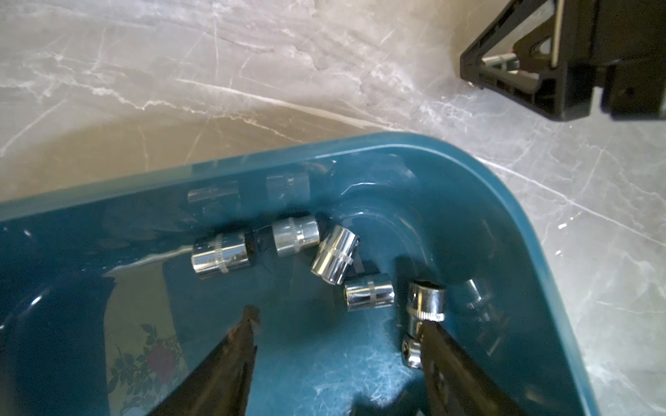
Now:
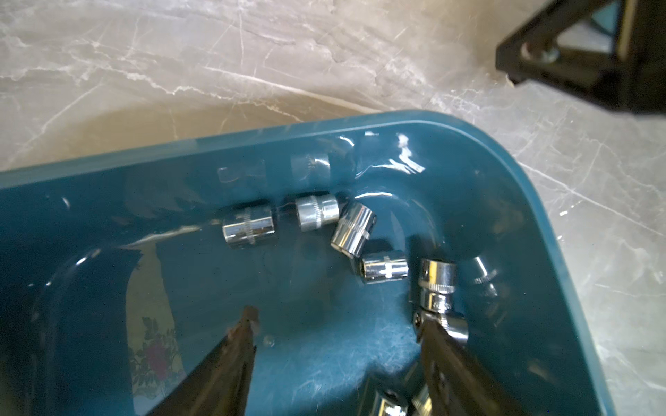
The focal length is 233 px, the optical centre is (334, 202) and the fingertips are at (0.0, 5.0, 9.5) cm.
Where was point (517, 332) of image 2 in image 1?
[512, 357]
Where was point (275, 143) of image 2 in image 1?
[248, 170]
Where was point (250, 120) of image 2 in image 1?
[225, 135]
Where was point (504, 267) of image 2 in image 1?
[497, 290]
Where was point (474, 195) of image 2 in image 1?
[462, 219]
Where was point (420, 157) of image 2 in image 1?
[404, 177]
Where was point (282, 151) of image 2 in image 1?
[256, 176]
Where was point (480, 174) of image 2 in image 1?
[468, 198]
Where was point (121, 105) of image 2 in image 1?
[87, 123]
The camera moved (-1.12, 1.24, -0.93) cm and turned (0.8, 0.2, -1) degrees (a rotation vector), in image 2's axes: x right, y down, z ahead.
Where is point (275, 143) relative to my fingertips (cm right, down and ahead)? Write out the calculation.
Match in image 1: (248, 170)
Lens distortion: small
Corrected for the turn = (248, 170) rotated by (-0.8, -0.2, 1) degrees = (248, 172)
Parallax in y = 172 - 143 = 29 px
Pixels from centre = 172 - 202 = -30 px
Depth = (focal length · move down - pixels from centre · move ahead) / parallax = (233 · 1.24 - (-30) · (-0.93)) / 29 = (288.92 - 27.9) / 29 = 261.02 / 29 = 9.0 cm
Right of the camera ≈ -2.3 cm
Down from the camera ≈ -2.1 cm
From the fingertips = (right, down, depth) - fingertips = (-2.3, -2.1, 9.0) - (0.0, 5.0, 9.5) = (-2.3, -7.1, -0.5) cm
Between the fingers? no
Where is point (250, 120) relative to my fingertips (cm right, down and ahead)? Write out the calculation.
Match in image 1: (225, 135)
Lens distortion: small
Corrected for the turn = (225, 135) rotated by (-0.8, -0.2, 1) degrees = (226, 137)
Parallax in x = 226 - 250 = -24 px
Pixels from centre = 226 - 334 = -108 px
Depth = (focal length · move right - pixels from centre · move ahead) / parallax = (233 · (-1.12) - (-108) · (-0.93)) / (-24) = (-260.96 - 100.44) / (-24) = -361.4 / (-24) = 15.1 cm
Right of the camera ≈ -5.4 cm
Down from the camera ≈ -4.9 cm
From the fingertips = (right, down, depth) - fingertips = (-5.4, -4.9, 15.1) - (0.0, 5.0, 9.5) = (-5.4, -9.9, 5.6) cm
Between the fingers? no
